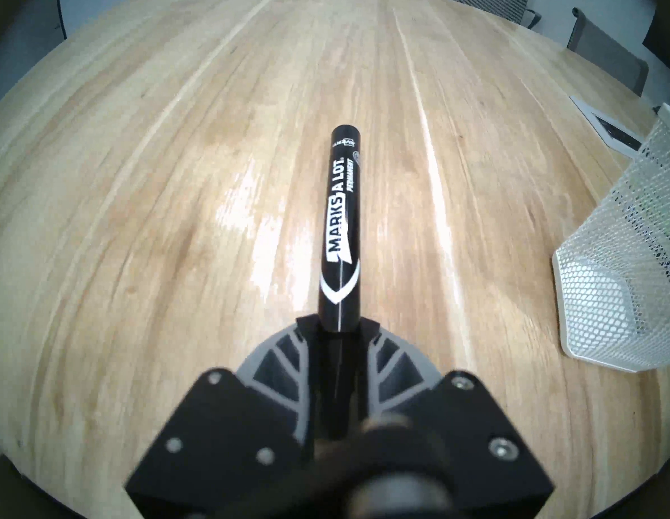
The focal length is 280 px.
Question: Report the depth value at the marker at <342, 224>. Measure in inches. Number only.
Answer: 5.2

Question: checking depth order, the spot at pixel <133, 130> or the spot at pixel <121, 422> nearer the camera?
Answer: spot at pixel <121, 422>

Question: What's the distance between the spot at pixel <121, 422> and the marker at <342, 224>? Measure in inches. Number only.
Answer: 5.0

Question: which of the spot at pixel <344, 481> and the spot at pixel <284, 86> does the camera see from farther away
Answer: spot at pixel <284, 86>

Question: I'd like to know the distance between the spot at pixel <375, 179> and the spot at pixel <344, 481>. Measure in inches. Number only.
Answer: 6.1

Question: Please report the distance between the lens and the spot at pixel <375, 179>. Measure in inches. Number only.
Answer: 6.7

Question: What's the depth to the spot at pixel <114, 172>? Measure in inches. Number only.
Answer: 5.9

